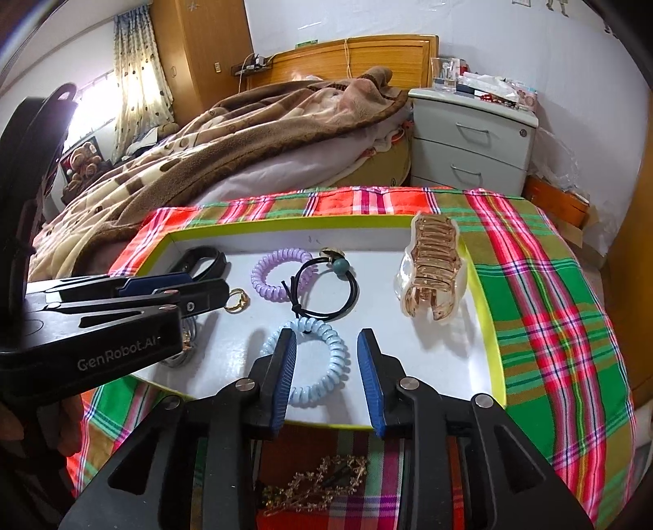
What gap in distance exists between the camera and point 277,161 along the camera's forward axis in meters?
0.47

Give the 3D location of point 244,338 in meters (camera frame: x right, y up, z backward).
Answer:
(-0.056, -0.045, -0.164)

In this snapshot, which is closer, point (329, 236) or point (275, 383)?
point (275, 383)

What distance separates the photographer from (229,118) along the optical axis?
95.4 centimetres

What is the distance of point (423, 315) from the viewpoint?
16.0 centimetres

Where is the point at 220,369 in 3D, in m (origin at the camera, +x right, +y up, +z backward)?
(-0.069, -0.064, -0.149)

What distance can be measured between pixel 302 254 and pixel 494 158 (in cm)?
68.8

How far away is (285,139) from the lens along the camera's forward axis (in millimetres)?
480

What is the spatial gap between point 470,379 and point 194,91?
208.2 centimetres

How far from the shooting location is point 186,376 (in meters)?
0.15

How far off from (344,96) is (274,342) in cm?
76.9

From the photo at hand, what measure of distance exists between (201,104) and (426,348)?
198.3 centimetres

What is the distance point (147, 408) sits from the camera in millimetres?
130

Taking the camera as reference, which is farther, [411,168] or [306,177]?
[411,168]

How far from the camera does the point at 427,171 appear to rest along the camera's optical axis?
0.73 metres

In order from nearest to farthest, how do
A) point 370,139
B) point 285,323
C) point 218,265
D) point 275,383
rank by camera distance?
point 275,383 < point 285,323 < point 218,265 < point 370,139

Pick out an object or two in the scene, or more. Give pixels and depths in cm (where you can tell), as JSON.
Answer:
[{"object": "gold leafy hair clip", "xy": [314, 485], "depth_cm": 9.6}, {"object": "light blue coil hair tie", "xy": [314, 363]}, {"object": "teal bead", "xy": [341, 267], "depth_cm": 18.7}, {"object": "purple coil tie", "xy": [280, 273]}, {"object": "gold ring", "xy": [237, 301]}]

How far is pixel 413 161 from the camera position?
2.435ft
